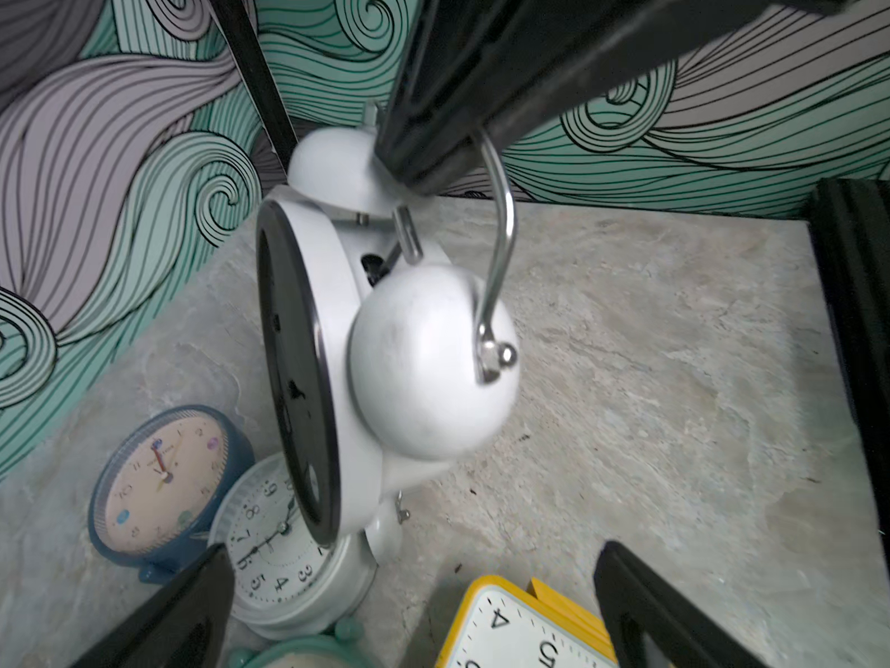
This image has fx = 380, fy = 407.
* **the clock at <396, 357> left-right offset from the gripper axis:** 0.4 cm to the left
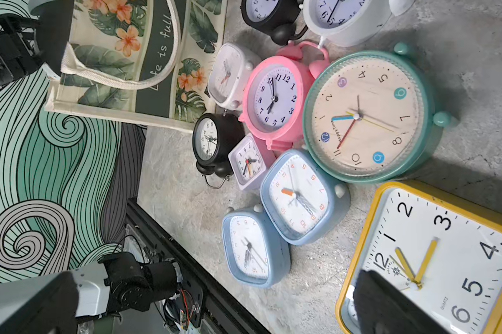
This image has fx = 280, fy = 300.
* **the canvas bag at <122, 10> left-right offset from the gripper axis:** 13.0 cm to the left
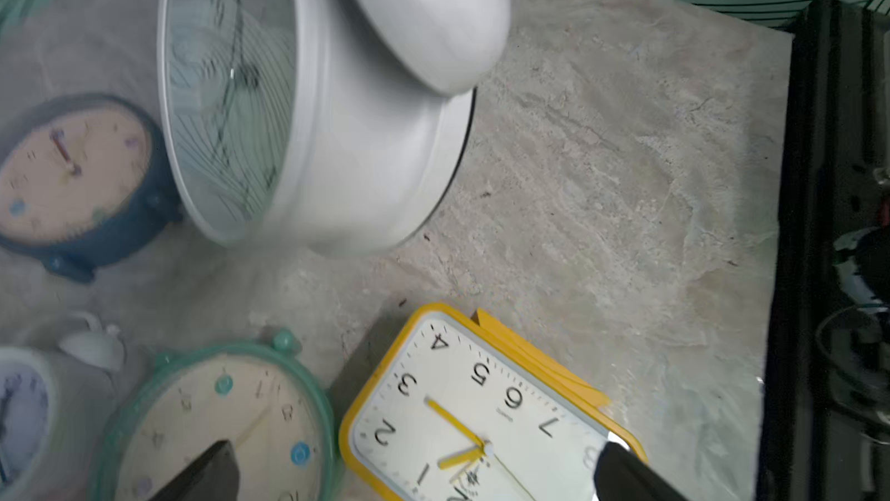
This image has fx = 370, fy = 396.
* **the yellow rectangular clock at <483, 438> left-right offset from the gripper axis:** 3.7 cm to the right
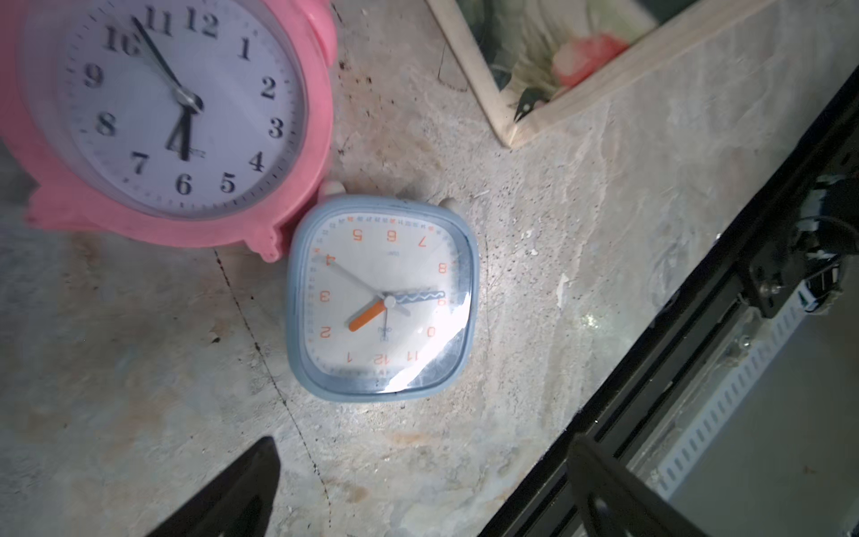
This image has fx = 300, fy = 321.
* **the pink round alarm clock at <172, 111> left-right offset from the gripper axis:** 10.0 cm to the left
